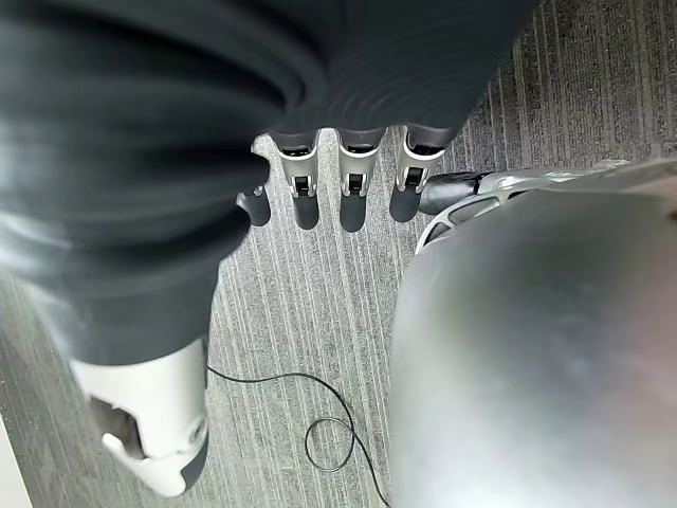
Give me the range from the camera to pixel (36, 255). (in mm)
Roughly 47 mm.

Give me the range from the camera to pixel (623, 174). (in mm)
Roughly 174 mm.

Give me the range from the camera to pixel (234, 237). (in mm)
Roughly 69 mm.

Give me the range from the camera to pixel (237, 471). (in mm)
Roughly 881 mm.

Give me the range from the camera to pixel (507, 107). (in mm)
Roughly 532 mm.

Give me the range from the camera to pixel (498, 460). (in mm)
Roughly 109 mm.

